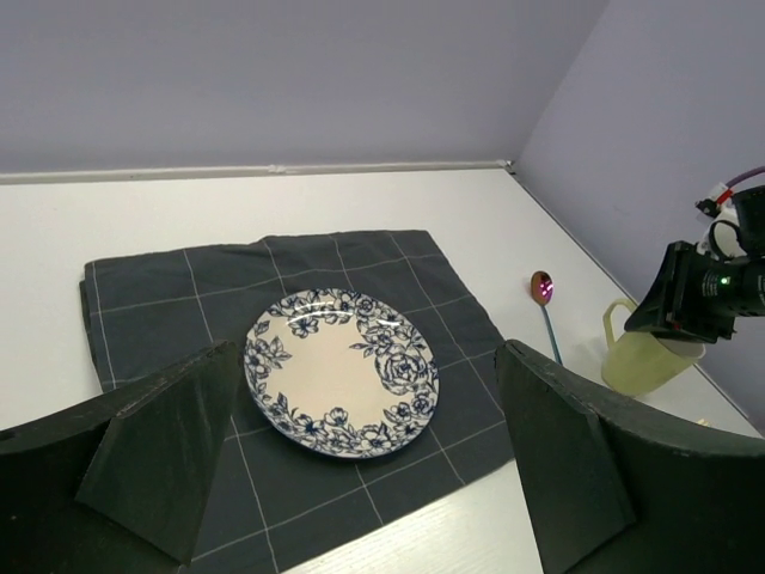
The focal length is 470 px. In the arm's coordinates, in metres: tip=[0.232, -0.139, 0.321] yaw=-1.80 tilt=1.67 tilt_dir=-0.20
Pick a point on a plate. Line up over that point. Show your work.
Plate: pixel (341, 373)
Going straight down, the gripper lands: below the image
Offset right in the image ≈ 0.047 m
Offset up in the image ≈ 0.207 m
Image right, in the arm's axes = (cos(yaw), sin(yaw)) = (cos(-1.80), sin(-1.80)) = (-0.227, -0.974)
Image up, in the arm's axes = (-sin(yaw), cos(yaw)) = (0.974, -0.227)
Move = offset right · image right + offset up · image up = 0.047 · (-0.227, -0.974) + 0.207 · (0.974, -0.227) = (0.191, -0.093) m
Target = tip + move = (0.232, -0.139) + (0.191, -0.093) = (0.423, -0.232) m
Length of the move = √(0.191² + (-0.093)²) = 0.212 m
Already lined up (within 0.02 m)? 0.212 ≥ 0.02, so no
